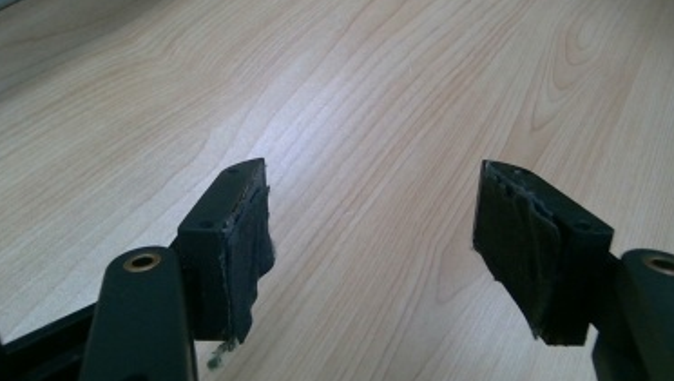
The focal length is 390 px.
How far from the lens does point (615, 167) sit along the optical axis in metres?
0.24

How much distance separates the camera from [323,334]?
16.1 centimetres

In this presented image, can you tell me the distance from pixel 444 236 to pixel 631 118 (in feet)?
0.59

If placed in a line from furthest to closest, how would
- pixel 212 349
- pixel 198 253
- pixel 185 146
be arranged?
pixel 185 146
pixel 212 349
pixel 198 253

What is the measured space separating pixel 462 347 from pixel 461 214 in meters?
0.06

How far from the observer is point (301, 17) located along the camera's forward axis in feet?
0.73

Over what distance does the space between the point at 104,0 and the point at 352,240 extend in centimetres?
17.1

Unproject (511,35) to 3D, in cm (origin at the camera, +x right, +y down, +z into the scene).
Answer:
(12.0, -10.6, 26.7)

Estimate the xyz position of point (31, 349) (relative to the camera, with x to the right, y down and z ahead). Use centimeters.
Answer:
(-4.8, 2.5, 6.1)

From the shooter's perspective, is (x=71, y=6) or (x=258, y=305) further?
(x=71, y=6)

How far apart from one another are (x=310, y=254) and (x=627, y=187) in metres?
0.20

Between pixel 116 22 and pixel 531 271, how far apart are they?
0.21m

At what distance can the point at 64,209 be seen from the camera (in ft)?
0.50

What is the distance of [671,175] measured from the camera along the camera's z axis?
255 mm

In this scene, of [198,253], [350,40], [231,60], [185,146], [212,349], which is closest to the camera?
[198,253]

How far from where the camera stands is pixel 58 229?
0.15 metres

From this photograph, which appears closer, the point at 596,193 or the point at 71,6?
the point at 71,6

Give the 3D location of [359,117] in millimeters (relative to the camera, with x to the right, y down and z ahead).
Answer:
(12, -39, 207)

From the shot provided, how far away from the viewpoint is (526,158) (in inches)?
8.94

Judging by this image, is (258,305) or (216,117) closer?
(258,305)

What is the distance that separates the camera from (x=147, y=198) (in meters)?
0.16

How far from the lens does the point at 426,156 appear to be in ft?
0.69

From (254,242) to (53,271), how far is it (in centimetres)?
10.3
